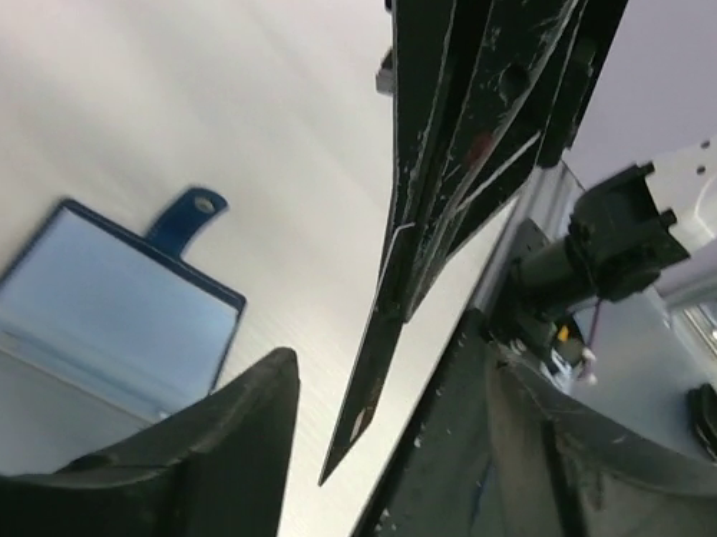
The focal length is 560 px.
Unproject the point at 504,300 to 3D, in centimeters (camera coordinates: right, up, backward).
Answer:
(12.7, -2.8, -48.3)

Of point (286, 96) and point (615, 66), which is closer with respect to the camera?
point (286, 96)

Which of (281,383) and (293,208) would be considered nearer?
(281,383)

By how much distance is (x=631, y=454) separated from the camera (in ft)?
0.242

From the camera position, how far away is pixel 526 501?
0.324 ft

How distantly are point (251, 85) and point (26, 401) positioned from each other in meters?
0.263

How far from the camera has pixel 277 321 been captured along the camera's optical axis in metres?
0.325

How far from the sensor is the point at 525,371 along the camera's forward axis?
0.118 metres

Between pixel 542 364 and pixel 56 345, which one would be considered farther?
pixel 542 364

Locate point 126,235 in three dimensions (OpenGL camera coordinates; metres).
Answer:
(-0.115, 0.016, -0.284)

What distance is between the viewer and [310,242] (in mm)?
373

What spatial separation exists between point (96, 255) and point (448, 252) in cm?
16.8

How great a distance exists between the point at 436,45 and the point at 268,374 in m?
0.099

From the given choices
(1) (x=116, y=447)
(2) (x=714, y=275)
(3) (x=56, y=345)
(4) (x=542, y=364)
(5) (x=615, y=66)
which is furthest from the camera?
(2) (x=714, y=275)

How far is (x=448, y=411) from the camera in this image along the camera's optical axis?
1.260ft

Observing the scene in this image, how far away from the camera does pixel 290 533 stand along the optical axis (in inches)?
10.94

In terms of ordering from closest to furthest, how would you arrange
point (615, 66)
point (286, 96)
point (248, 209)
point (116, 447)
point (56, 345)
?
point (116, 447), point (56, 345), point (248, 209), point (286, 96), point (615, 66)

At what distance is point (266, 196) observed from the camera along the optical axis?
1.193ft

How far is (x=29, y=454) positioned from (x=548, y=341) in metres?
0.410

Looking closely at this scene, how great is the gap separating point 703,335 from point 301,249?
76.9 cm

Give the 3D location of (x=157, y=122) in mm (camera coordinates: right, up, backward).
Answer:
(-117, 85, -332)

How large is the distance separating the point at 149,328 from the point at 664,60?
656mm

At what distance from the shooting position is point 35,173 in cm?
27.1
